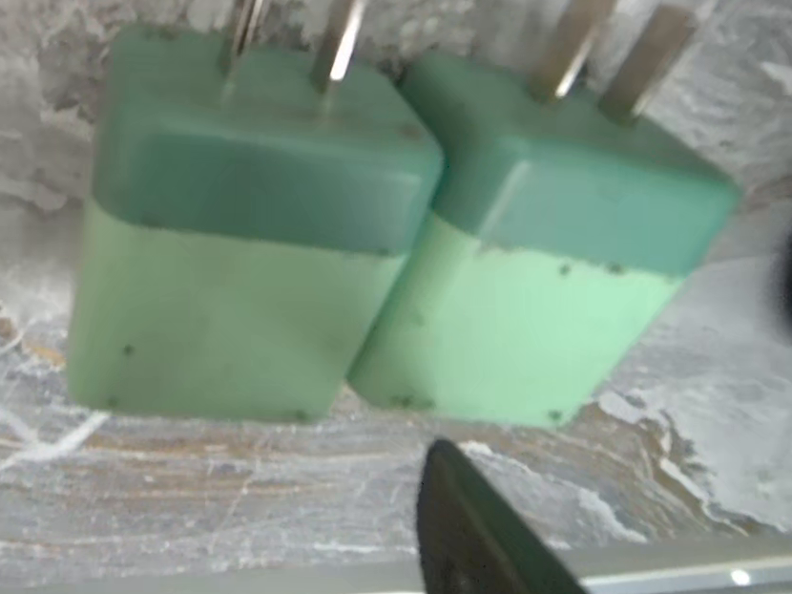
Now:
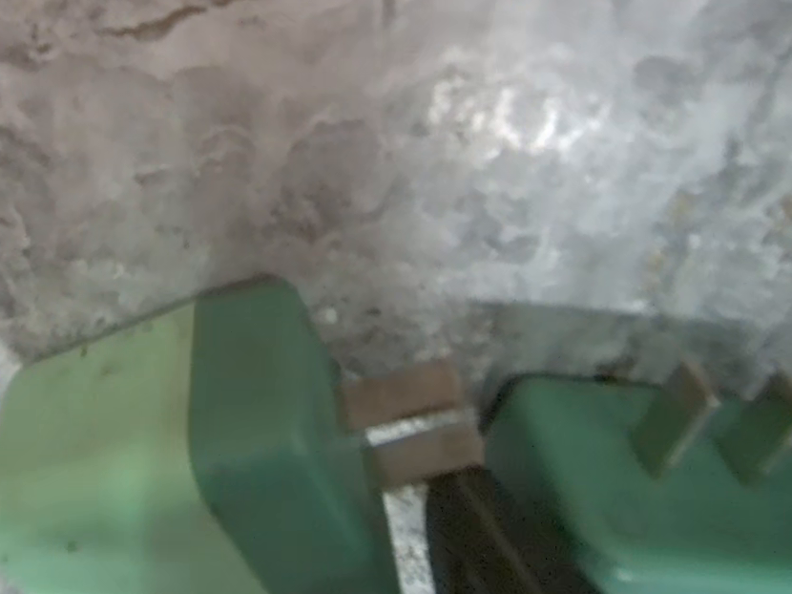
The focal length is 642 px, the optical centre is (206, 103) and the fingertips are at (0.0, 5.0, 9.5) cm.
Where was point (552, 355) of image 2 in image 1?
[528, 25]
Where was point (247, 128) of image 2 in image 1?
out of view
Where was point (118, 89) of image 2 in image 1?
out of view
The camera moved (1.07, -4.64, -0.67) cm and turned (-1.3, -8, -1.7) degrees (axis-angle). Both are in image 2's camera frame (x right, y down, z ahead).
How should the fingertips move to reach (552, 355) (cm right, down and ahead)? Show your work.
Same point in image 1: (528, 25)
Lens distortion: small
Corrected for the turn = (528, 25) rotated by (1.3, 8, 1.7) degrees = (653, 15)
Parallax in y = 15 - 355 = -340 px
Pixels from centre = 15 - 103 = -88 px
Depth = (focal length * move down - pixels from centre * move ahead) / parallax = (642 * (-4.64) - (-88) * (-0.67)) / (-340) = (-2978.88 - 58.96) / (-340) = -3037.84 / (-340) = 8.9 cm
Right of the camera: about 4.8 cm
Down from the camera: about 3.3 cm
From the fingertips = (right, down, depth) - fingertips = (4.8, 3.3, 8.9) - (0.0, 5.0, 9.5) = (4.8, -1.7, -0.6) cm
Would closing now pinch that exact spot? no
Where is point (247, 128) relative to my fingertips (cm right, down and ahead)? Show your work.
Same point in image 1: out of view, so can't triangulate
Estimated depth: about 7.8 cm
Right of the camera = (x - centre x) * depth / focal length = (247 - 206) * 7.8 / 642 = 0.5 cm
Down from the camera = (y - centre y) * depth / focal length = (128 - 103) * 7.8 / 642 = 0.3 cm
From the fingertips = (right, down, depth) - fingertips = (0.5, 0.3, 7.8) - (0.0, 5.0, 9.5) = (0.5, -4.7, -1.7) cm
Would closing now pinch that exact spot? no
